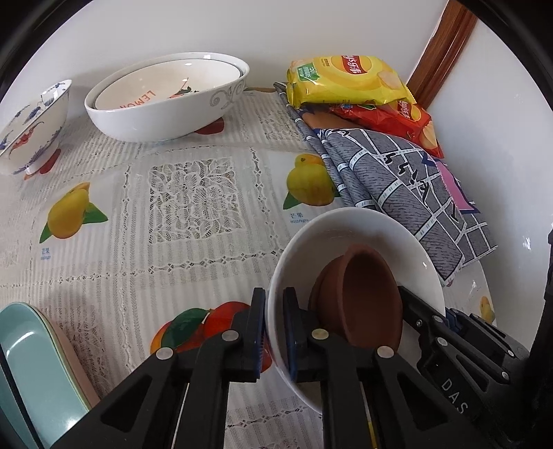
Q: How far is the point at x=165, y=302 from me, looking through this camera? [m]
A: 0.130 m
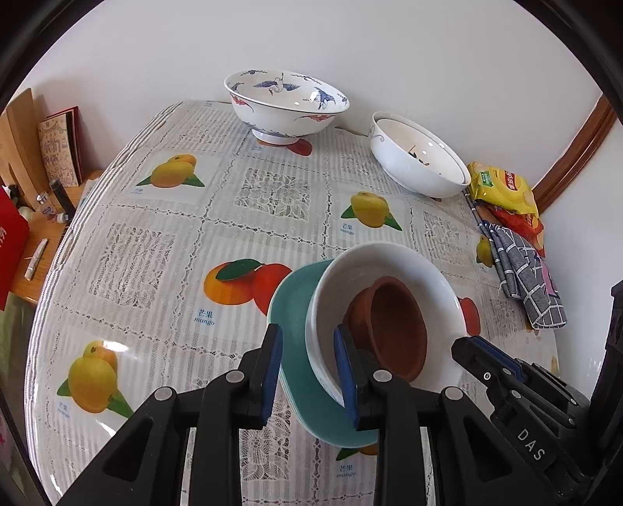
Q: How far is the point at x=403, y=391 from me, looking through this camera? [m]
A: 0.069 m
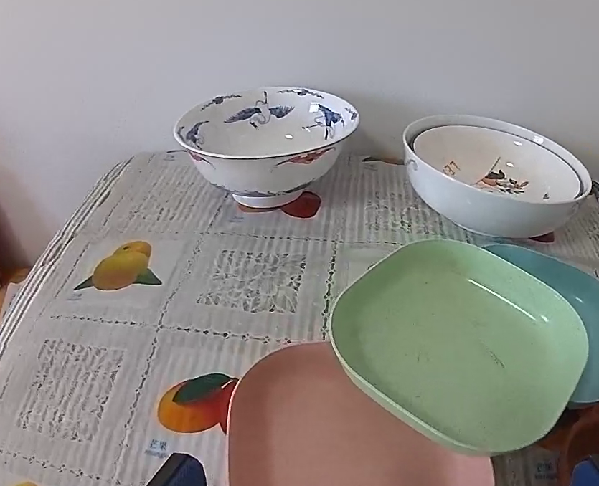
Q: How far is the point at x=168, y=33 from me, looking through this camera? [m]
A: 0.486 m
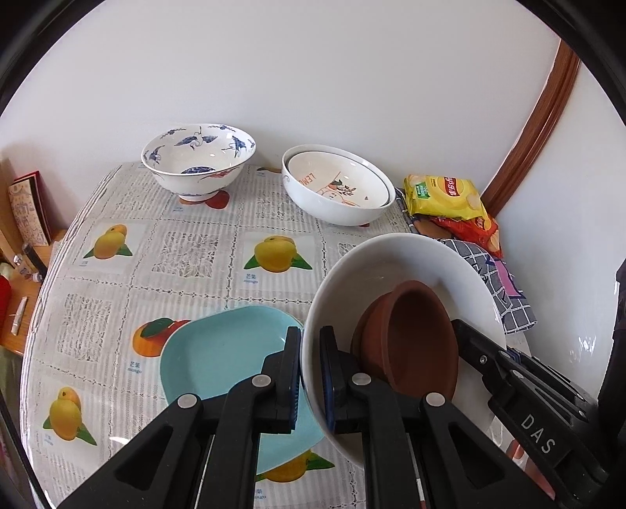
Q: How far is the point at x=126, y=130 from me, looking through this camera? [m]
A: 0.315 m
